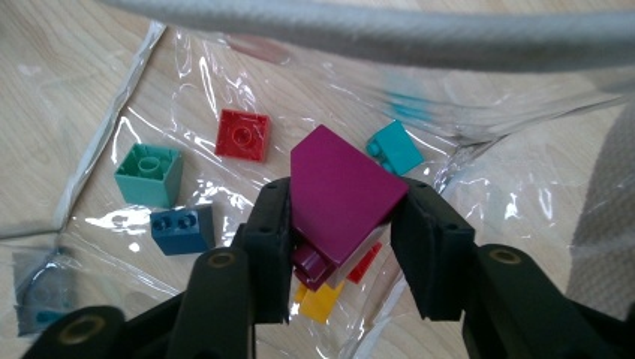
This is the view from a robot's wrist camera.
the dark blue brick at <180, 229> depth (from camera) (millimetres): 208
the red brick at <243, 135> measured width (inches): 1.3
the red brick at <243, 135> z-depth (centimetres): 21.6
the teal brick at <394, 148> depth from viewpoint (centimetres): 20.4
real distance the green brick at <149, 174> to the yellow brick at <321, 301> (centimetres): 13.9
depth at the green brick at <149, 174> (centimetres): 21.3
